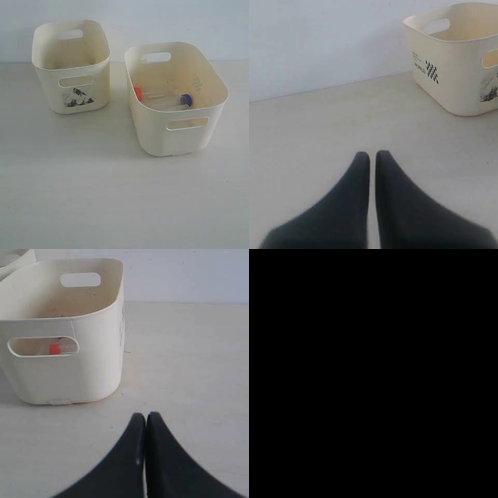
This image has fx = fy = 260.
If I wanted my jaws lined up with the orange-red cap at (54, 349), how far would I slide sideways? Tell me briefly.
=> Looks like 168 mm to the left.
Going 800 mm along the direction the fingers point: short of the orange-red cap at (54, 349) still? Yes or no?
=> no
